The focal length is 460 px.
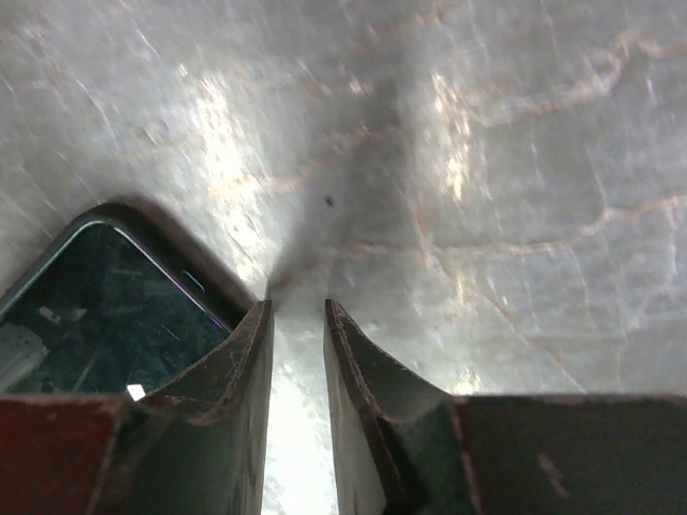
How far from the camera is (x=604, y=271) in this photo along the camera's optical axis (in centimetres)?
14.2

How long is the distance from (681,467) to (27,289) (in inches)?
6.83

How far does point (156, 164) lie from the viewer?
135 mm

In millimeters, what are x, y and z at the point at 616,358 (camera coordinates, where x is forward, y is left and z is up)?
(154, -87, -32)

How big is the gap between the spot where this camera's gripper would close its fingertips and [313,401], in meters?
0.04

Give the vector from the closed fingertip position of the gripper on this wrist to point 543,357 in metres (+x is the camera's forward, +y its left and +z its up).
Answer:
(0.007, -0.079, -0.015)

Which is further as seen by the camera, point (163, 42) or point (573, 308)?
point (573, 308)

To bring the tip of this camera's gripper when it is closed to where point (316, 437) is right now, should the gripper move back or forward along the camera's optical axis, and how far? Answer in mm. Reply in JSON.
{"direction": "forward", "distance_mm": 27}

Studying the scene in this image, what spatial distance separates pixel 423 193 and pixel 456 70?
0.110 ft

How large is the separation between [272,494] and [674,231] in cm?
17.1

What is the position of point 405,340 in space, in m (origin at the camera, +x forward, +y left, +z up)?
(0.156, -0.020, -0.028)

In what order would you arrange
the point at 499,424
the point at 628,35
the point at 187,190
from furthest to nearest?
the point at 187,190 → the point at 628,35 → the point at 499,424

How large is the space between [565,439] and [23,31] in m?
0.16

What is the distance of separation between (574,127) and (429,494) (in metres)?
0.12

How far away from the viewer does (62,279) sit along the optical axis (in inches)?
5.70

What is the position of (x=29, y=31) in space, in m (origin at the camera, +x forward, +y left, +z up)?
(0.121, 0.088, 0.063)

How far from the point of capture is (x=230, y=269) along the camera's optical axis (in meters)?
0.15

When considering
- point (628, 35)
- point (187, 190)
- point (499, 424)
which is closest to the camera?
point (499, 424)

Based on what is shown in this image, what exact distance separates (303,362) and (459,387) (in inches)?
2.15

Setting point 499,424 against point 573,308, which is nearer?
point 499,424

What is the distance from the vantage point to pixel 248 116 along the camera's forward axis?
0.13 meters

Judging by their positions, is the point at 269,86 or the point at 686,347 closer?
the point at 269,86

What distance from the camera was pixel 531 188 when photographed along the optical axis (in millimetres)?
133

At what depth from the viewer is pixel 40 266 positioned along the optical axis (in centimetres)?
14.4

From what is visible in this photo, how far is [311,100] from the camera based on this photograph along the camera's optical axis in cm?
12.6

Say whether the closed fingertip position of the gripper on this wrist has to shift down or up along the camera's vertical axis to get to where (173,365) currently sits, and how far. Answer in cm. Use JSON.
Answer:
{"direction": "down", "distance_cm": 2.0}

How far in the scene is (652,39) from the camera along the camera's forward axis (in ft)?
0.38
